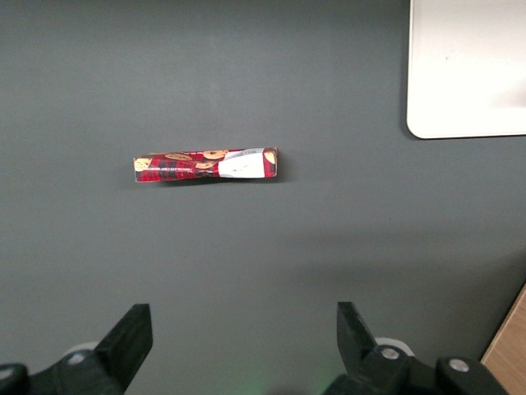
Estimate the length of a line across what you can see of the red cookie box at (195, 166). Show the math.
Physical size: about 23.3 cm
Endpoints: (134, 169), (277, 162)
Apparent size = sqrt((277 - 134)^2 + (169 - 162)^2) = 143 px
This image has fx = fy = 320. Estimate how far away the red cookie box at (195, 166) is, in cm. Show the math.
Distance from the camera = focal length * physical size / apparent size = 320 * 23.3 / 143 = 52.1 cm
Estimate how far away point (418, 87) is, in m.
0.555
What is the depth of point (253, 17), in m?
0.548
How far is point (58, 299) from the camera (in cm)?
65.0
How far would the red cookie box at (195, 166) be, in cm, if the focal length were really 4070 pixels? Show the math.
Distance from the camera = focal length * physical size / apparent size = 4070 * 23.3 / 143 = 663.2 cm
